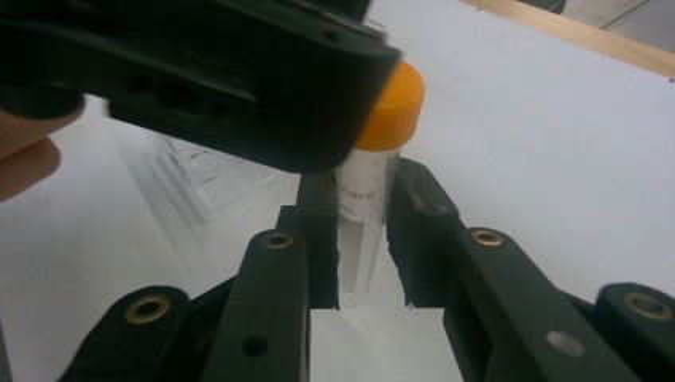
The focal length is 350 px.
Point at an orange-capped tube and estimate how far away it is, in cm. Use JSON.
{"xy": [366, 171], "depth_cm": 8.1}
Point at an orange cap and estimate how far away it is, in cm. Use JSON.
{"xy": [390, 128], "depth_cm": 7.0}
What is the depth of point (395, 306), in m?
0.181
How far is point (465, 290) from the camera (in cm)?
7.2
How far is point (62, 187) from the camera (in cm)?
23.5
